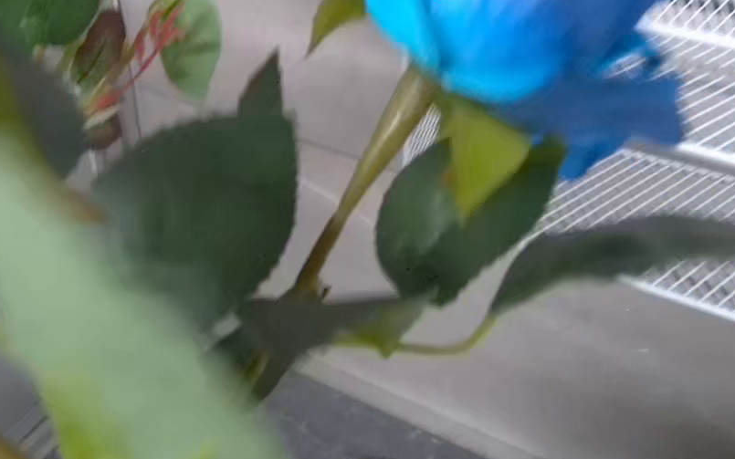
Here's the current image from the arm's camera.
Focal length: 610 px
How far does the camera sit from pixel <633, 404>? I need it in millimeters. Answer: 484mm
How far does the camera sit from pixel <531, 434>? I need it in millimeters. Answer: 554mm
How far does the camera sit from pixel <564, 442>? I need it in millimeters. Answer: 538mm
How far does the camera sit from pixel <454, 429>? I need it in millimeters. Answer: 575mm
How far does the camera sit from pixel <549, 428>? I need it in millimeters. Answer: 540mm
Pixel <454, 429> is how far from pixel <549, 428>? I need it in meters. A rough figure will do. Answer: 0.09m
